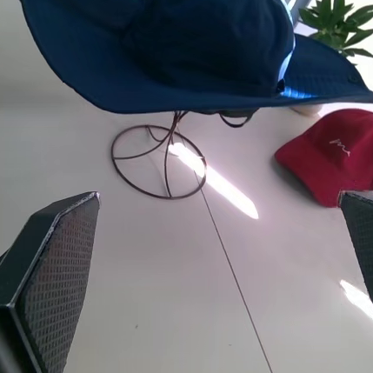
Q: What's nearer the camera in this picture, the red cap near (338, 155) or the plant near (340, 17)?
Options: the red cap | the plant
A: the red cap
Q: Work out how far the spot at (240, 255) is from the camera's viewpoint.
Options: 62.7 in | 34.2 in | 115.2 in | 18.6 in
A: 18.6 in
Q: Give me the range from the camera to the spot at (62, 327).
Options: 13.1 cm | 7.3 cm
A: 7.3 cm
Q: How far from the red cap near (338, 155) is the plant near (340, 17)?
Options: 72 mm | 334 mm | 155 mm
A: 334 mm
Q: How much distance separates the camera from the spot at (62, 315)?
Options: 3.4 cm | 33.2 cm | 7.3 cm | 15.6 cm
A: 7.3 cm
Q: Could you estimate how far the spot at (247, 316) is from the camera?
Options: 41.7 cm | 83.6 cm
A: 41.7 cm
